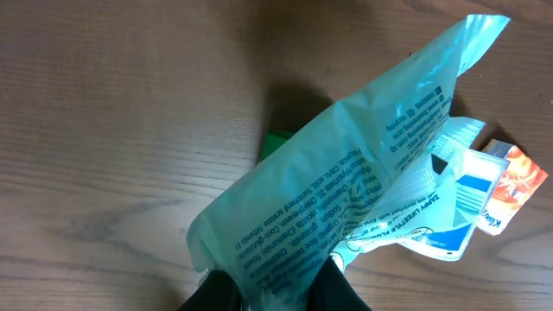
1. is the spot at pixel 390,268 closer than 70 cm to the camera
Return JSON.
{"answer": true}
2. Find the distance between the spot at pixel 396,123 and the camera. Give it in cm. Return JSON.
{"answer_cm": 7.9}
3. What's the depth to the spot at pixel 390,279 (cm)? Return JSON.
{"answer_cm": 29.3}
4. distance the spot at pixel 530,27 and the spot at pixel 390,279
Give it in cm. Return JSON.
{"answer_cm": 27.0}
